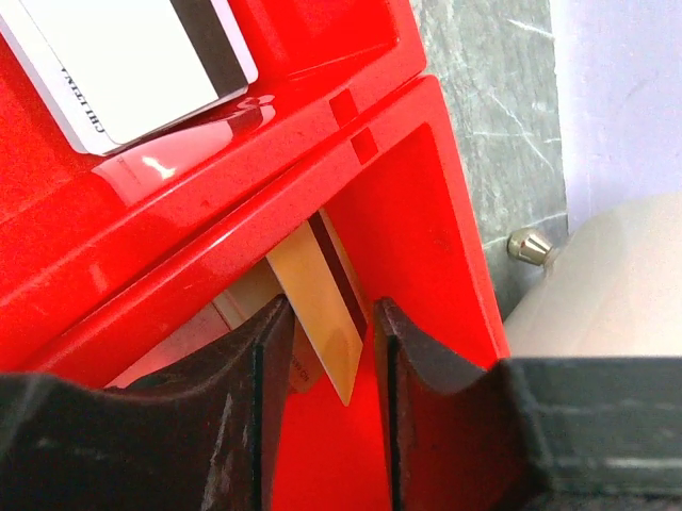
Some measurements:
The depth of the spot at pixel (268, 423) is 11.1 cm.
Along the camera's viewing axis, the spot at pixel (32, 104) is 11.6 cm out.
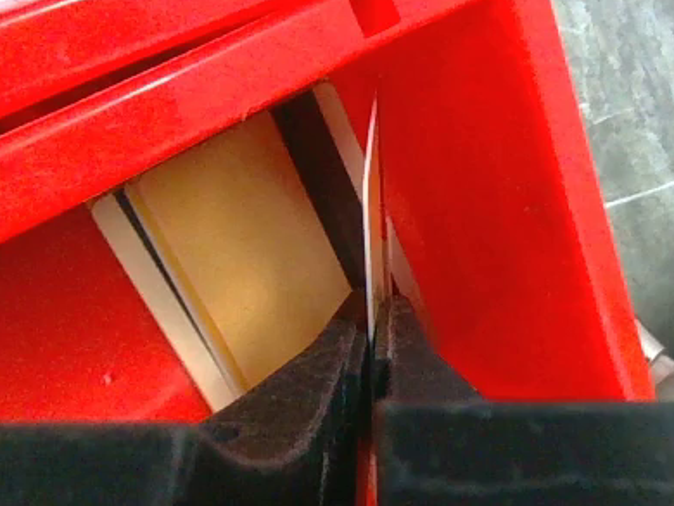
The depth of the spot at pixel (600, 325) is 13.2 cm.
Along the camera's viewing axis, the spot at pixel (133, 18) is 8.3 cm out.
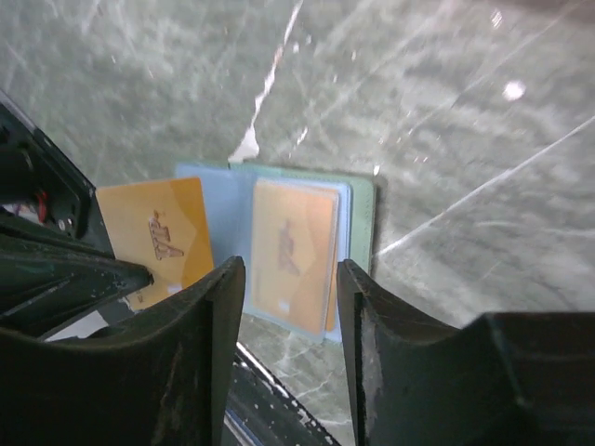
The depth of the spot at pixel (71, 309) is 20.6 cm.
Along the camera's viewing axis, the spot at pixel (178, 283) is 22.1 cm out.
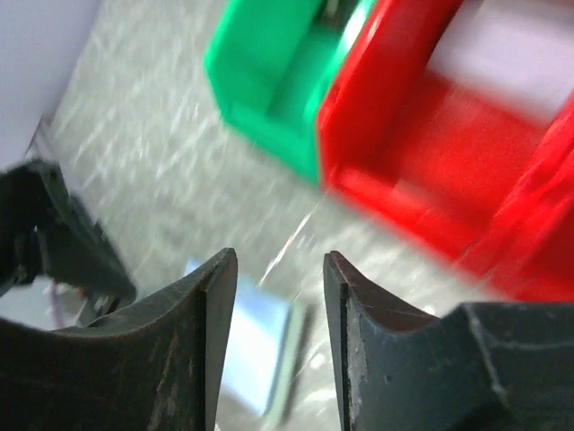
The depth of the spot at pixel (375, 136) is 25.1 cm.
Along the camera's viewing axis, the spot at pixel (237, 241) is 34.1 cm out.
